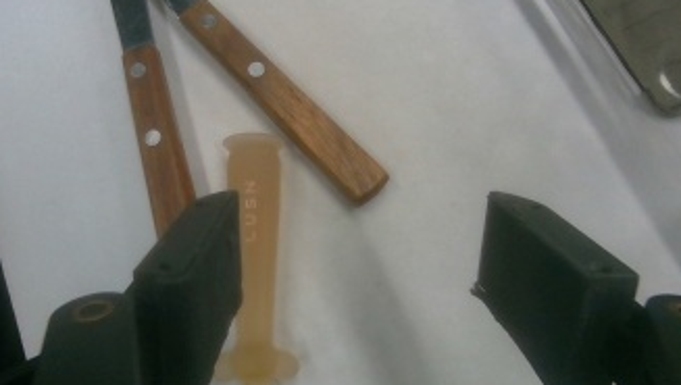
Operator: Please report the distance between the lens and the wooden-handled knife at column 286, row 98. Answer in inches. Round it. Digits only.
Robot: 6
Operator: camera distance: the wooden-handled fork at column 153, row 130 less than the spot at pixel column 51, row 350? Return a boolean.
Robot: False
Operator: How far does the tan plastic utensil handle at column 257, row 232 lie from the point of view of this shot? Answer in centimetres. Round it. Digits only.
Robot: 14
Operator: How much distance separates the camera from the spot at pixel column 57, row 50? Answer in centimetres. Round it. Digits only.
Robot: 17
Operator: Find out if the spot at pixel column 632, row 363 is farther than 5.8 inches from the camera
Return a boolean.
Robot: False
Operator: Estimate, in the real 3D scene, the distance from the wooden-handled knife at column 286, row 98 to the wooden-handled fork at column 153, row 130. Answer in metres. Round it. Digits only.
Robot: 0.05
